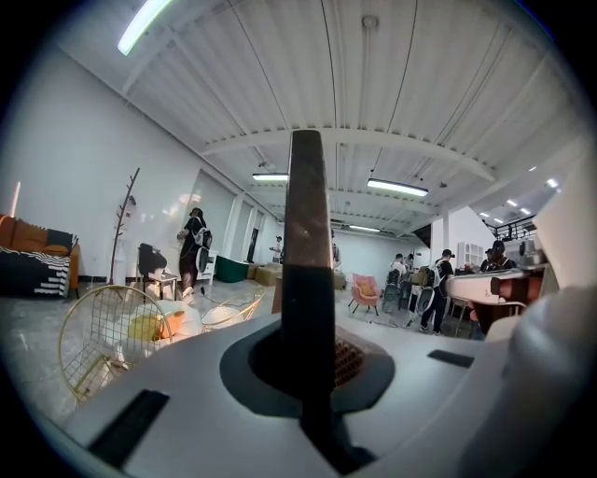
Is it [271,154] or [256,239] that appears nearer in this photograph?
[271,154]

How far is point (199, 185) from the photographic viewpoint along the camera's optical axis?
2.817m

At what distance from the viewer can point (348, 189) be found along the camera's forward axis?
11.102ft

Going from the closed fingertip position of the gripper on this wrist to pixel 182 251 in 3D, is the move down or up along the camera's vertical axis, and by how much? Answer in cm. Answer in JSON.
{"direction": "down", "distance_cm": 16.7}

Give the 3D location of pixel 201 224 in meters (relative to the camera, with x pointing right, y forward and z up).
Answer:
(-1.796, 2.246, 0.272)

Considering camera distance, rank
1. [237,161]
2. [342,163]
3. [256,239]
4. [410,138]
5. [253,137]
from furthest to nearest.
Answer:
[256,239], [237,161], [342,163], [253,137], [410,138]

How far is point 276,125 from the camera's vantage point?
5.981 ft

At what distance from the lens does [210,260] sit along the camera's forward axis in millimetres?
2872

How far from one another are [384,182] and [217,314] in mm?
3007

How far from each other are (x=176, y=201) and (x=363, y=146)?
360.2 centimetres

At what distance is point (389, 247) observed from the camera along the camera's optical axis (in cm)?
463.0

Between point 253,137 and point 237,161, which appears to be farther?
point 237,161

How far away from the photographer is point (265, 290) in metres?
3.449

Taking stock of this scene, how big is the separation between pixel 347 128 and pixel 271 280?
13.081 feet

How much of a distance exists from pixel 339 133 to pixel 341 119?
0.213 meters

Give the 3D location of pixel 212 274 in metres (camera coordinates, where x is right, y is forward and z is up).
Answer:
(-2.043, 2.926, -0.806)

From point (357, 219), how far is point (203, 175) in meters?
4.796

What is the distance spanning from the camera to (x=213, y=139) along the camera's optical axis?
220.4 centimetres

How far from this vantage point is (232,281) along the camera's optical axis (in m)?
3.512

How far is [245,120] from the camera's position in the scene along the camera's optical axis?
1.753 m

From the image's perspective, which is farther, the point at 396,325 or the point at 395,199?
the point at 395,199

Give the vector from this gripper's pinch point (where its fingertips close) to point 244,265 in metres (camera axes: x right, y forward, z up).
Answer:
(-1.625, 3.833, -0.715)

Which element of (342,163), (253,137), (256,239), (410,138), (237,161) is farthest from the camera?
(256,239)

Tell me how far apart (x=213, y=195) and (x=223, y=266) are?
1894 mm

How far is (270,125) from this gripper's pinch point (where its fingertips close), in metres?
2.573

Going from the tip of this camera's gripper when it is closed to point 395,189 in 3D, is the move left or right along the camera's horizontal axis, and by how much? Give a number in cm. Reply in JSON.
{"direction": "right", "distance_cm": 176.3}

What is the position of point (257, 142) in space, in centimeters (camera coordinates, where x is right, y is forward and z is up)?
(-69.4, 200.5, 160.5)
